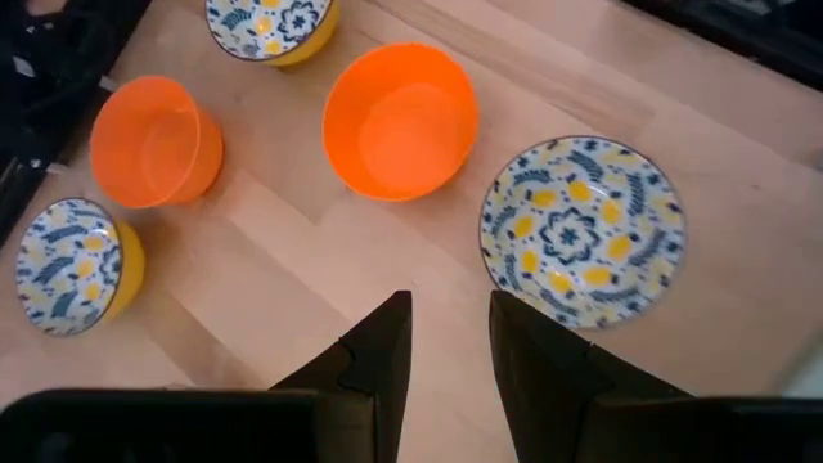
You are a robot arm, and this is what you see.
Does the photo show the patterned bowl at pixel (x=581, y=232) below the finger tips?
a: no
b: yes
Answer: a
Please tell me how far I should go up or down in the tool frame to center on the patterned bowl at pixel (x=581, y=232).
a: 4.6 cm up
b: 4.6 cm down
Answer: b
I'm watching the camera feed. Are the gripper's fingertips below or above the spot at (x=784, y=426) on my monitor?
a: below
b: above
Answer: b
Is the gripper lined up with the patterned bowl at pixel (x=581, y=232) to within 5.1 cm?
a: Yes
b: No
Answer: b
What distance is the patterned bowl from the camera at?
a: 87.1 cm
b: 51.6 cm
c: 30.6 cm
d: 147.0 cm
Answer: c
